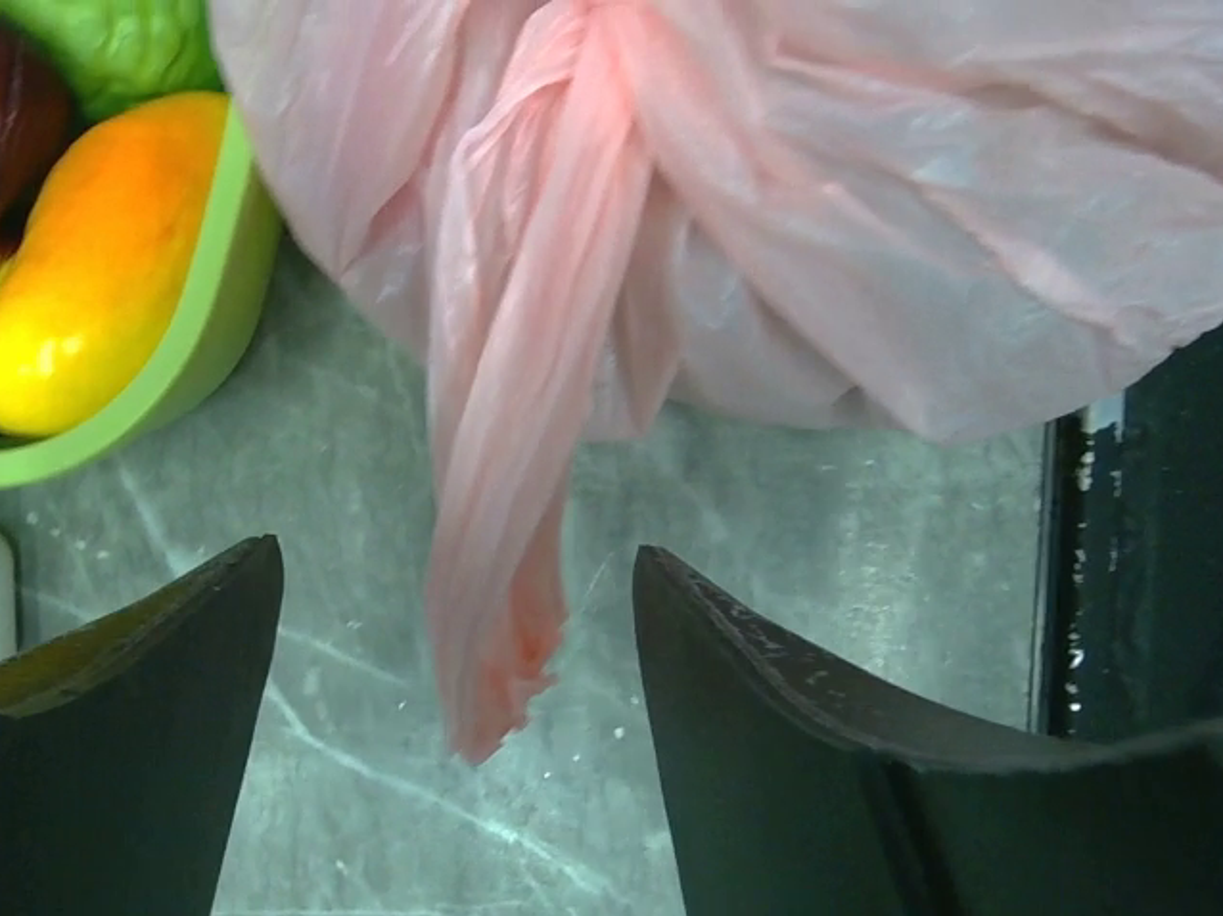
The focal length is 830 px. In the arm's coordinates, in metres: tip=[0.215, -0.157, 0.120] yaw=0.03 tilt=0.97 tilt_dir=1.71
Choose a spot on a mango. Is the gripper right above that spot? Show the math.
Mango: pixel (71, 324)
Spot straight below the gripper: (468, 559)
Error right in the picture: about -0.104 m
Error up in the picture: about 0.055 m
Picture right, in the arm's axes = (cos(yaw), sin(yaw)) = (cos(0.03), sin(0.03)) = (1.000, 0.030)
Picture up, in the arm's axes = (-sin(yaw), cos(yaw)) = (-0.030, 1.000)
Move = error right * picture right + error up * picture up = -0.104 * (1.000, 0.030) + 0.055 * (-0.030, 1.000) = (-0.106, 0.052) m
Target = tip + move = (0.215, -0.157) + (-0.106, 0.052) = (0.109, -0.105) m
Distance to move = sqrt((-0.106)^2 + 0.052^2) = 0.118 m
Lined up (within 0.02 m)? 0.118 >= 0.02, so no
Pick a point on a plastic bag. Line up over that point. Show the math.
Plastic bag: pixel (788, 211)
Spot straight below the gripper: (468, 559)
Error right in the picture: about 0.060 m
Error up in the picture: about 0.065 m
Picture right, in the arm's axes = (cos(yaw), sin(yaw)) = (cos(0.03), sin(0.03)) = (1.000, 0.030)
Picture up, in the arm's axes = (-sin(yaw), cos(yaw)) = (-0.030, 1.000)
Move = error right * picture right + error up * picture up = 0.060 * (1.000, 0.030) + 0.065 * (-0.030, 1.000) = (0.058, 0.067) m
Target = tip + move = (0.215, -0.157) + (0.058, 0.067) = (0.273, -0.090) m
Distance to move = sqrt(0.058^2 + 0.067^2) = 0.089 m
Lined up already (within 0.02 m)? 0.089 >= 0.02, so no
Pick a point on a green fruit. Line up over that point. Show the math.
Green fruit: pixel (129, 46)
Spot straight below the gripper: (468, 559)
Error right in the picture: about -0.103 m
Error up in the picture: about 0.137 m
Picture right, in the arm's axes = (cos(yaw), sin(yaw)) = (cos(0.03), sin(0.03)) = (1.000, 0.030)
Picture up, in the arm's axes = (-sin(yaw), cos(yaw)) = (-0.030, 1.000)
Move = error right * picture right + error up * picture up = -0.103 * (1.000, 0.030) + 0.137 * (-0.030, 1.000) = (-0.107, 0.134) m
Target = tip + move = (0.215, -0.157) + (-0.107, 0.134) = (0.108, -0.023) m
Distance to move = sqrt((-0.107)^2 + 0.134^2) = 0.171 m
Lined up already (within 0.02 m)? 0.171 >= 0.02, so no
